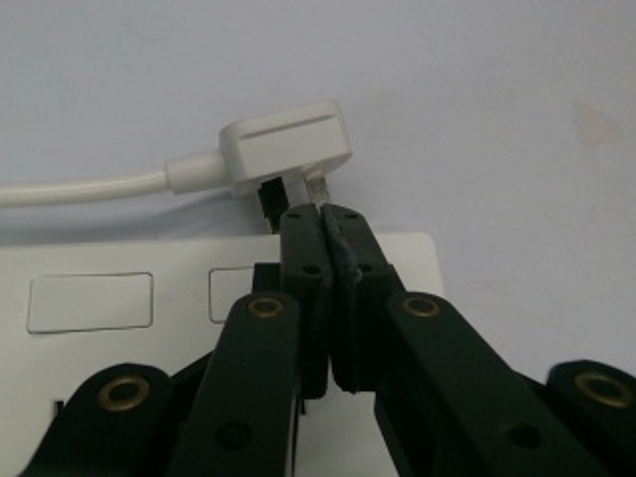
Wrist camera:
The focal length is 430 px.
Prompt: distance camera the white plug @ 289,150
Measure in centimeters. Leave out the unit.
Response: 11.7

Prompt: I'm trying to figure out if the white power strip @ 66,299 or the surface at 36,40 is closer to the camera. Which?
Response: white power strip @ 66,299

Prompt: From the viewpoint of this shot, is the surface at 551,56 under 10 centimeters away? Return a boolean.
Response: false

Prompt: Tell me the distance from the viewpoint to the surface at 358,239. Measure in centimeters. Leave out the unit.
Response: 9.0

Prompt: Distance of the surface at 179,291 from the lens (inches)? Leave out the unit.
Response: 4.3

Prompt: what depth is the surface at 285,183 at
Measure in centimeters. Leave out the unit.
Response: 12.8

